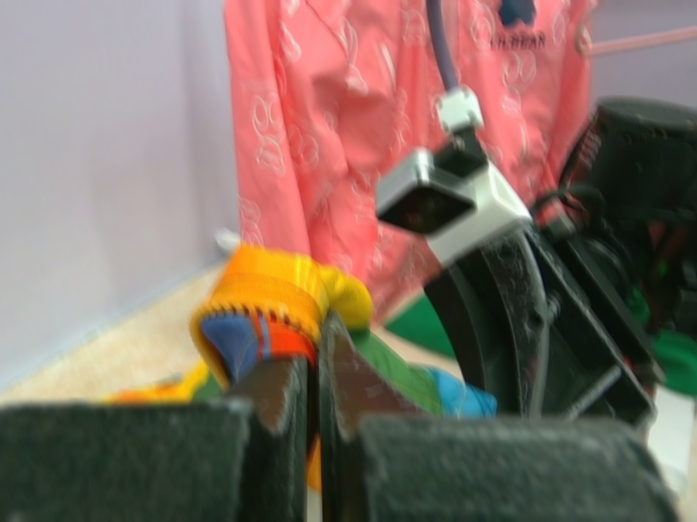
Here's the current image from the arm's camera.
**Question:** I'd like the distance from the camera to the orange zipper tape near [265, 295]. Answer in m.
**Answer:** 0.106

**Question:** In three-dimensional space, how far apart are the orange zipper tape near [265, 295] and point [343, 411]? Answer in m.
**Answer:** 0.042

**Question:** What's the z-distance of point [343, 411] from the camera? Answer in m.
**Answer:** 0.072

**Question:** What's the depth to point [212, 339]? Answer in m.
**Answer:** 0.110

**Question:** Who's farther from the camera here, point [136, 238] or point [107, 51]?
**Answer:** point [136, 238]

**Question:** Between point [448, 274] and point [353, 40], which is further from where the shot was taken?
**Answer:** point [353, 40]

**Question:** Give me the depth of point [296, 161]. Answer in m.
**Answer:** 0.454

